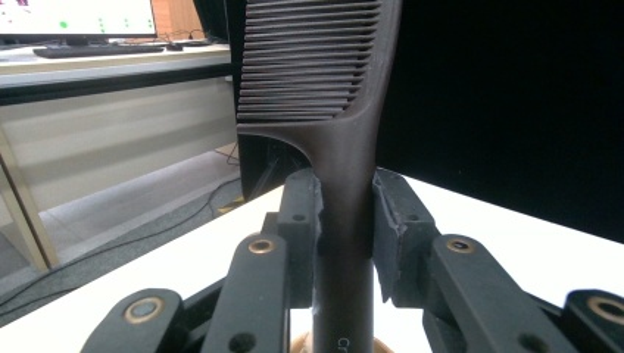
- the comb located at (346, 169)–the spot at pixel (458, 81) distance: 22.4 in.
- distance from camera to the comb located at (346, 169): 3.7 in.
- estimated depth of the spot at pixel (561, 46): 18.5 in.
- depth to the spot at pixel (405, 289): 3.1 in.
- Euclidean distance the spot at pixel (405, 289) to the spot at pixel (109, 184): 57.6 in.
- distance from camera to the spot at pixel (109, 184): 50.3 in.
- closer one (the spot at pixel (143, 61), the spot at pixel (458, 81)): The spot at pixel (458, 81).
